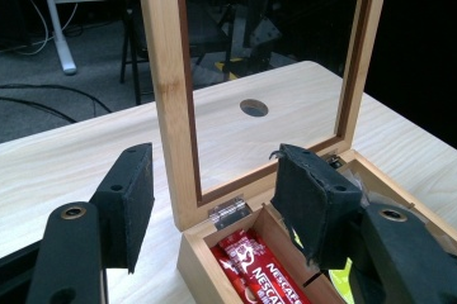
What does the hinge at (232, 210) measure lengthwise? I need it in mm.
35 mm
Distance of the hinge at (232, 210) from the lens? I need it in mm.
244 mm
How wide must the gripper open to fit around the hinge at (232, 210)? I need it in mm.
19 mm
